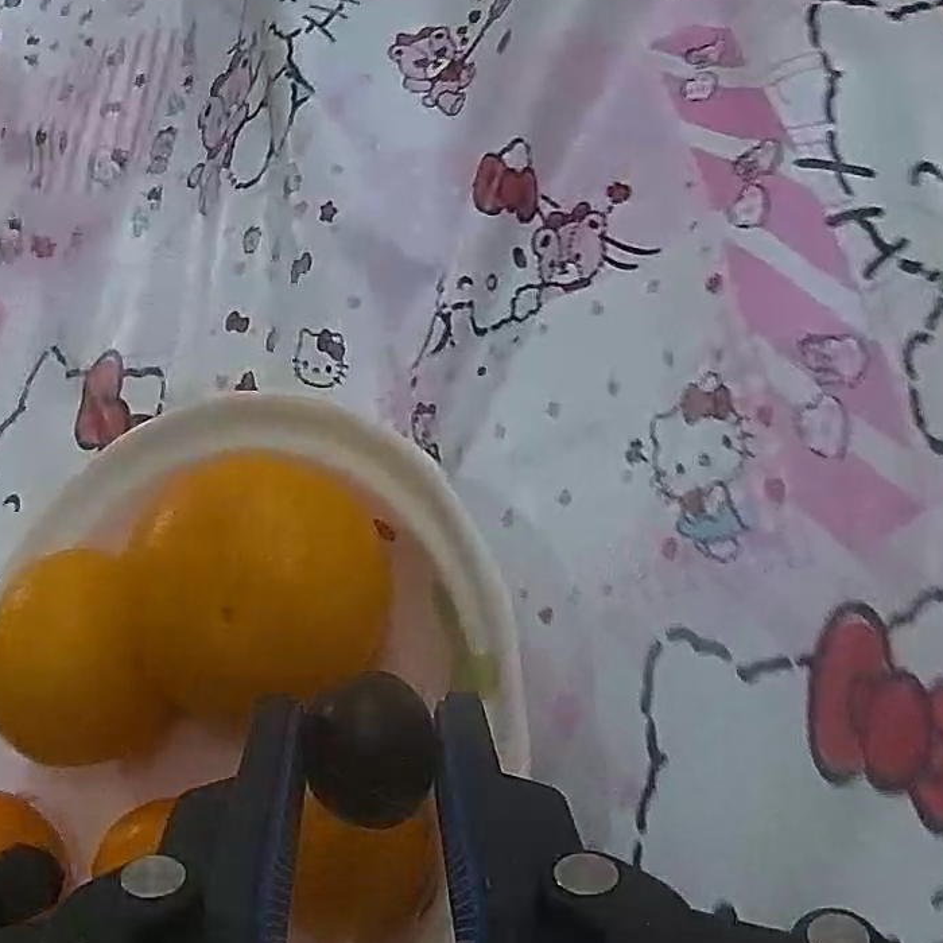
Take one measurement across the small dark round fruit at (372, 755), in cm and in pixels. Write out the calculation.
Physical span ≈ 2.3 cm
Edge pixels: (335, 688), (406, 818)
Span in the image = √((406 − 335)² + (818 − 688)²) = 148 px
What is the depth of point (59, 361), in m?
0.313
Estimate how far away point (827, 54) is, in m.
0.163
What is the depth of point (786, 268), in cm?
16.0
